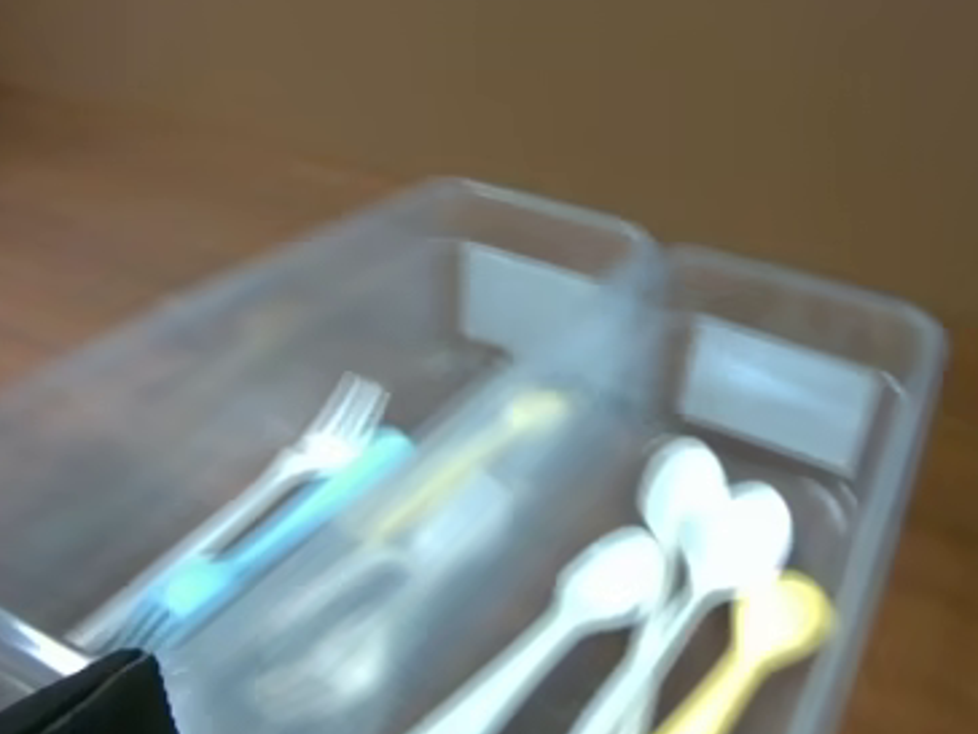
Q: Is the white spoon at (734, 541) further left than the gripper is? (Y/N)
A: N
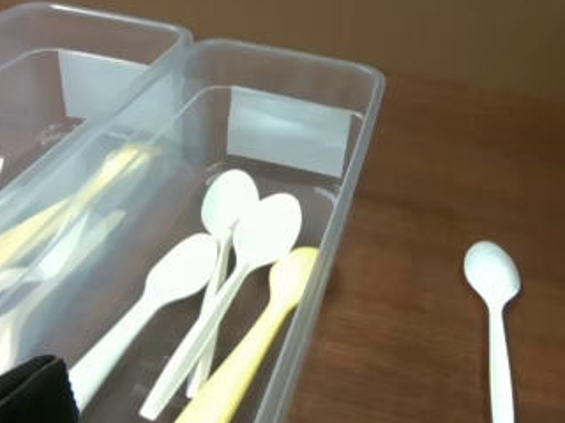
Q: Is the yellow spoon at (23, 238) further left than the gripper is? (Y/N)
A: Y
